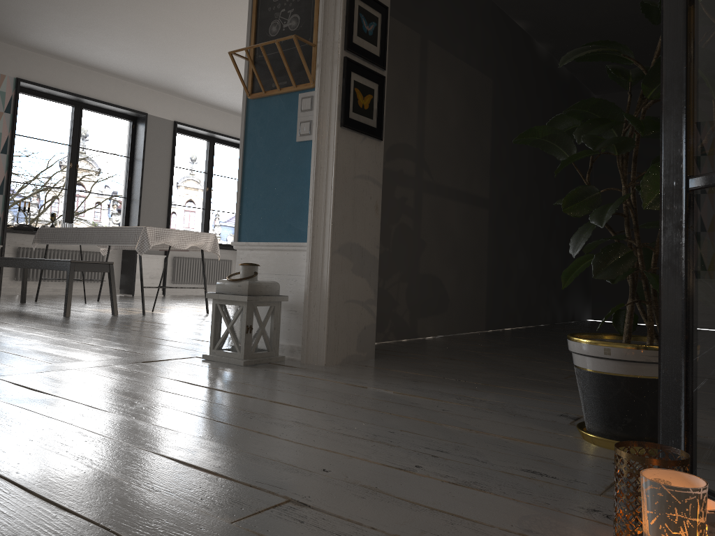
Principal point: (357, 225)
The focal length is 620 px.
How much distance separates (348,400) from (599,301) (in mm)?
6663

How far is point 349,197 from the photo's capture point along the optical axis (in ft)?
10.3

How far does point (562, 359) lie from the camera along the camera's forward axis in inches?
144

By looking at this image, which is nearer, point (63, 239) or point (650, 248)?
point (650, 248)

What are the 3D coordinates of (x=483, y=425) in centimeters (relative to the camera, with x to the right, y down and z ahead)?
(39, 62, 191)

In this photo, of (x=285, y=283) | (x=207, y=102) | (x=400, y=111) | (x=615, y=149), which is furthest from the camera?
(x=207, y=102)

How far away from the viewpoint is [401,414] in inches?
79.2

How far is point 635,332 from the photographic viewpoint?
6152 millimetres

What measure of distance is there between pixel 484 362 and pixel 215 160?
48.3 m

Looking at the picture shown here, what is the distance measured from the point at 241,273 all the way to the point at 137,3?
4.18 m

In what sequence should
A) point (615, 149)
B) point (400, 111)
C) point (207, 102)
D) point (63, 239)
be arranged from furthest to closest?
1. point (207, 102)
2. point (63, 239)
3. point (400, 111)
4. point (615, 149)

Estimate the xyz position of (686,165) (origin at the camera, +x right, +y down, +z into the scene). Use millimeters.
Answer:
(662, -121, 1246)

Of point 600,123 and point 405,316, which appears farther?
point 405,316

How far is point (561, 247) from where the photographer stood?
714 centimetres

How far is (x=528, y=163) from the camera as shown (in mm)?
6332

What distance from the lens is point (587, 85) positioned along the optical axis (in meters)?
7.91

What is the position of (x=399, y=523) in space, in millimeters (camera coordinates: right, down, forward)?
(76, 540, 1118)

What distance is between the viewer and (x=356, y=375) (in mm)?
2751

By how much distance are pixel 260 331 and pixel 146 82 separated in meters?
6.72

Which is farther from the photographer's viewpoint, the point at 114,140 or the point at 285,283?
the point at 114,140

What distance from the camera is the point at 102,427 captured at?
168cm

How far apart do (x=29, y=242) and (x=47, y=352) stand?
5572 mm

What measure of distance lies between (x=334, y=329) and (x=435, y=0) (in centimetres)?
294
